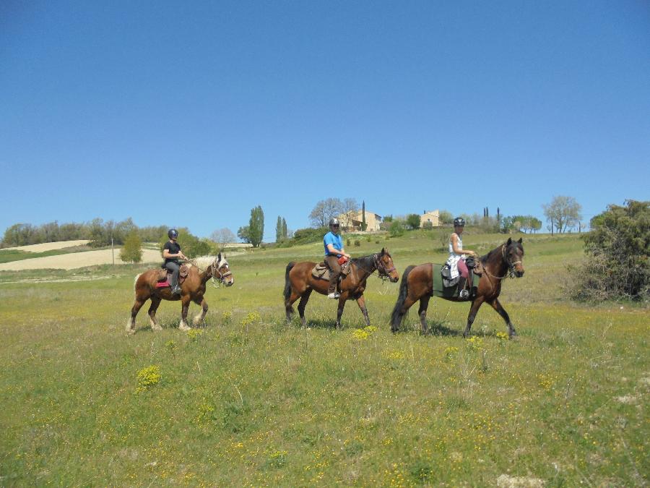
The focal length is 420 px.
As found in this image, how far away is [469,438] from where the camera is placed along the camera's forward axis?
6.36 meters

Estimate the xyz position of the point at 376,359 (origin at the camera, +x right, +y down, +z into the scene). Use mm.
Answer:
(1147, 2568, 9375)

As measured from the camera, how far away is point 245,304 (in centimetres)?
2355

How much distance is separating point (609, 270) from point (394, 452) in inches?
742

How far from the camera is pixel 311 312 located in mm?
17781

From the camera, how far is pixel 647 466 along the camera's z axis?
5320 mm

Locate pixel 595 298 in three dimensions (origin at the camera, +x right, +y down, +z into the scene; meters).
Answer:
(12.95, 2.63, 20.20)

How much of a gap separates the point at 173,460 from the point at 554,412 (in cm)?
641

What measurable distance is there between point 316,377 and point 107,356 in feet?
21.9

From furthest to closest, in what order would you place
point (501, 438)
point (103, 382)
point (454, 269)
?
point (454, 269), point (103, 382), point (501, 438)

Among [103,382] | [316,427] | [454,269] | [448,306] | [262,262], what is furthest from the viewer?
[262,262]

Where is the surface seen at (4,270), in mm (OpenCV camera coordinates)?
(-56509, 4587, 74438)

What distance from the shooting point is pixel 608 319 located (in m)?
14.8

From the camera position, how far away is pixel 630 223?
796 inches

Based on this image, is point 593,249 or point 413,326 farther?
point 593,249

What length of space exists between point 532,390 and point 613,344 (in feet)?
13.5

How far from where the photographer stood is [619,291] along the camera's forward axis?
2020 centimetres

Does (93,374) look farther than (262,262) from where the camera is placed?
No

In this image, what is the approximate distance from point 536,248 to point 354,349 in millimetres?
52197

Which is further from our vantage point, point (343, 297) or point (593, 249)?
point (593, 249)

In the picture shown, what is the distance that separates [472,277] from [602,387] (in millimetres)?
4967

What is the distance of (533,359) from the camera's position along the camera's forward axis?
9039mm

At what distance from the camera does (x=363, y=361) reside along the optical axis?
30.7 ft
